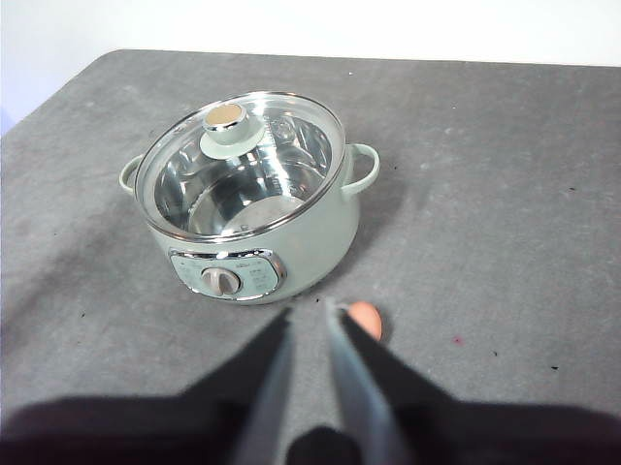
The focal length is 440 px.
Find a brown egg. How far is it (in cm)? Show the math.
Pixel: (363, 312)
Edge pixels: (354, 303), (381, 330)
Size in pixels = √((381 − 354)² + (330 − 303)²) = 38 px
Actual size ≈ 3.8 cm
Distance = focal length × actual size / size in pixels = 440 × 3.8 / 38 = 44.0 cm
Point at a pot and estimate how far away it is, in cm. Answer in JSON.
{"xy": [245, 191], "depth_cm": 59.4}
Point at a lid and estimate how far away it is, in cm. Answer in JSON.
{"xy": [243, 165], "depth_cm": 57.1}
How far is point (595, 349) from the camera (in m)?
0.420
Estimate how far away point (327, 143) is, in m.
0.487
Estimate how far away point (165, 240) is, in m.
0.444
